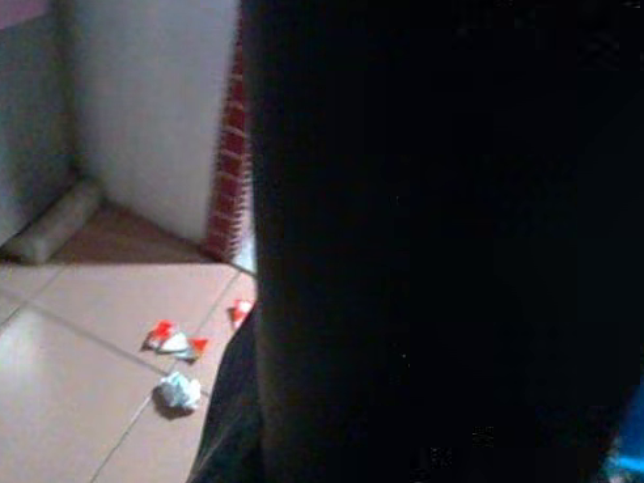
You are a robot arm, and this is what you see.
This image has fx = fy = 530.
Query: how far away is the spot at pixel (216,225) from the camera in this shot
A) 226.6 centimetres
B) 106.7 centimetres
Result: B
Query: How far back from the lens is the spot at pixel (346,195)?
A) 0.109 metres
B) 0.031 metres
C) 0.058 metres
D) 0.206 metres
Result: C
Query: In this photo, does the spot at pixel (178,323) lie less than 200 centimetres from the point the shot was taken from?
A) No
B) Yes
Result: B
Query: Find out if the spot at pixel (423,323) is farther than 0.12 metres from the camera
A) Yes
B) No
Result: B
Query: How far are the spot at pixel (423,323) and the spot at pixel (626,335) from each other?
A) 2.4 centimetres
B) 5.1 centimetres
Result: A
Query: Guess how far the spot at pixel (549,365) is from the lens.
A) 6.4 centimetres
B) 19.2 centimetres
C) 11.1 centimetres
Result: A
